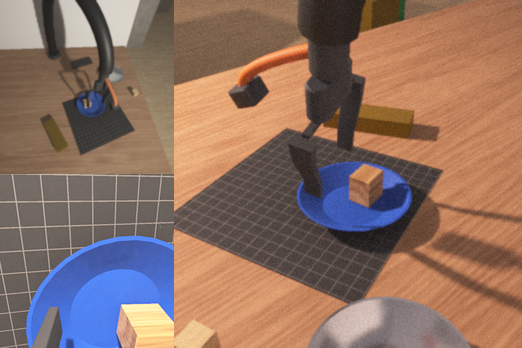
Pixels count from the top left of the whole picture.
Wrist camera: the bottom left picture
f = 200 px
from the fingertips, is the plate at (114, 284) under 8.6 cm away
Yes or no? yes
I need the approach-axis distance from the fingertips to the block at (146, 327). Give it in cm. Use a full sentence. The fingertips would draw even with the block at (146, 327) after a forward move of 1.8 cm.
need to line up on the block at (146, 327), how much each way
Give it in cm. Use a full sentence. Lining the jaws up with the block at (146, 327) requires a translation of 1.7 cm to the right and 2.6 cm down.
